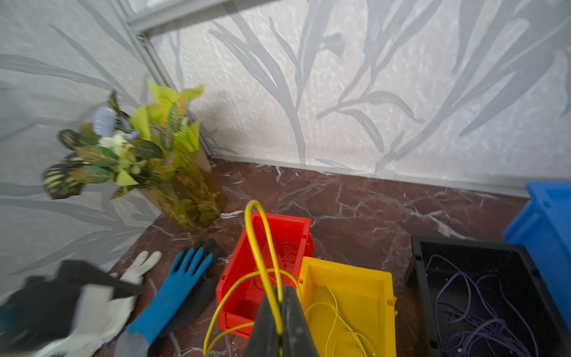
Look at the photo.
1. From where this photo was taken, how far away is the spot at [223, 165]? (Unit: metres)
0.673 metres
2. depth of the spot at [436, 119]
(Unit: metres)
0.383 metres
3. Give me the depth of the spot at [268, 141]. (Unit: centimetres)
60.9 centimetres
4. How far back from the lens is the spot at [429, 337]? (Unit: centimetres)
21.3 centimetres
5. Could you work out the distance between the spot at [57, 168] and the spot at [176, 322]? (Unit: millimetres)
337 millimetres
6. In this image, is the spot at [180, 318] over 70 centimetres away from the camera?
no
